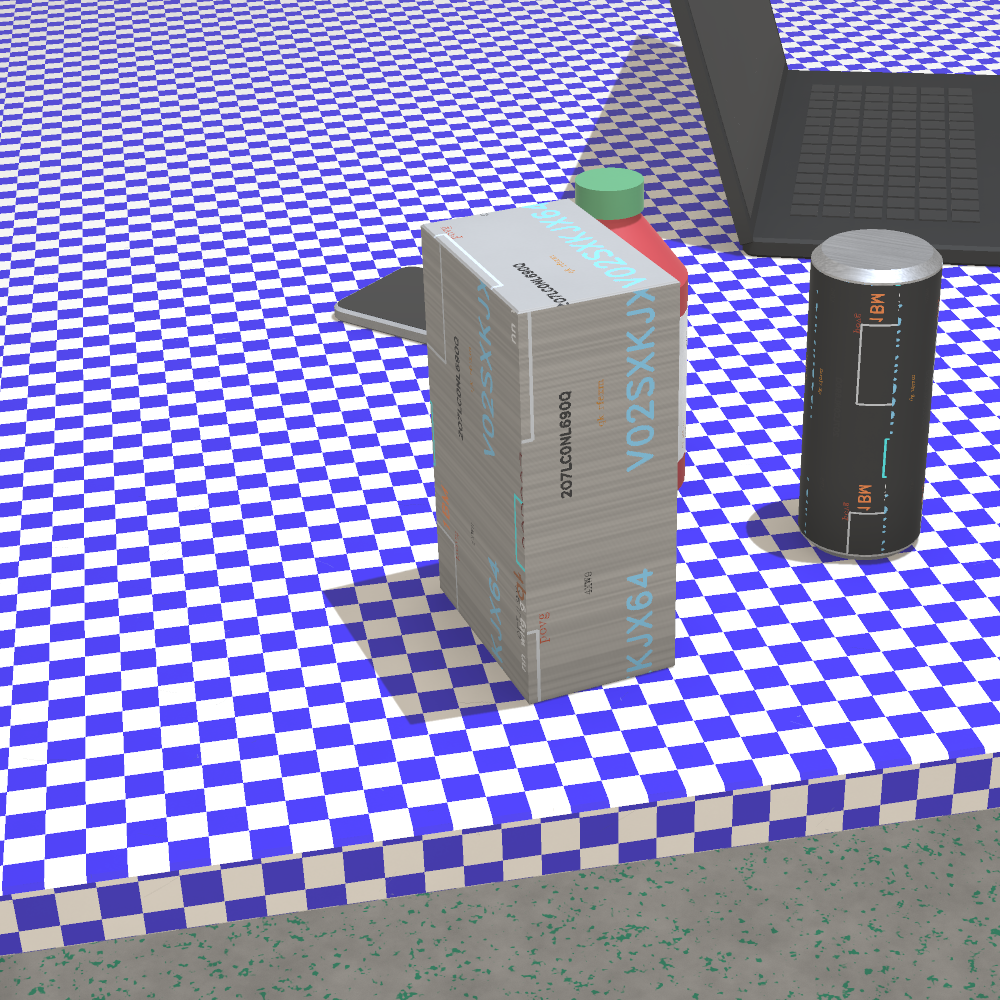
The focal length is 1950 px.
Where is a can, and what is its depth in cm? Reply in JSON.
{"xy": [868, 391], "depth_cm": 79.9}
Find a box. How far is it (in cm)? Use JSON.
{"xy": [554, 443], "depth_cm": 70.4}
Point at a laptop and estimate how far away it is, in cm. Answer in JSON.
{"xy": [841, 142], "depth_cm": 128.4}
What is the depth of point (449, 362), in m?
0.755
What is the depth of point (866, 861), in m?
2.035
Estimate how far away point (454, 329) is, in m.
0.741
